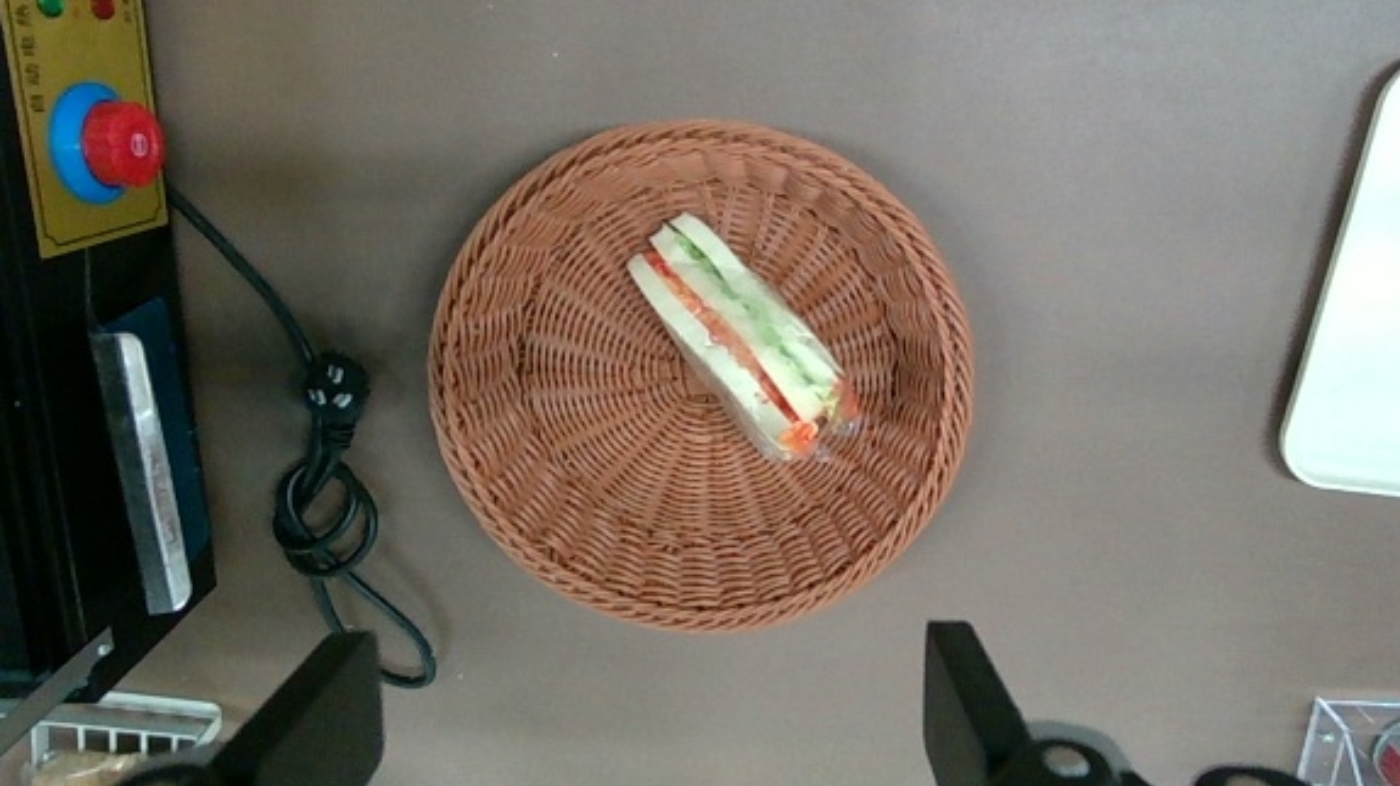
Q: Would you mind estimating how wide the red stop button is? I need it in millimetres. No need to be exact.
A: approximately 42 mm
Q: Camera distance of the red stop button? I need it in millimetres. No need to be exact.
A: approximately 447 mm
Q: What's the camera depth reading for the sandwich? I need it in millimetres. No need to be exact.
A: approximately 456 mm
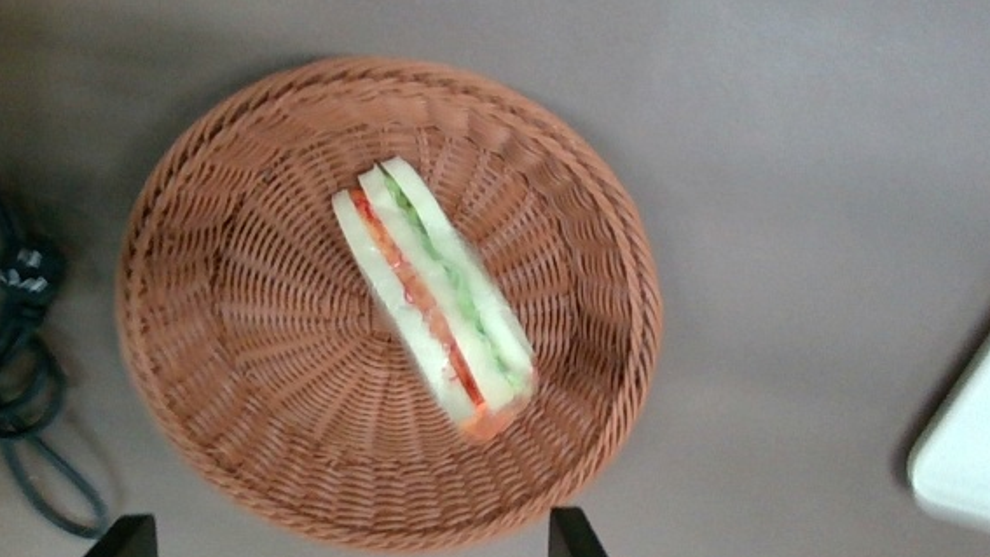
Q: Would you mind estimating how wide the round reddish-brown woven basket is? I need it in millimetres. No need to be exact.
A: approximately 288 mm
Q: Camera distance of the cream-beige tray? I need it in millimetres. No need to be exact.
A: approximately 444 mm
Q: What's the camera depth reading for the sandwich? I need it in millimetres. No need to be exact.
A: approximately 309 mm
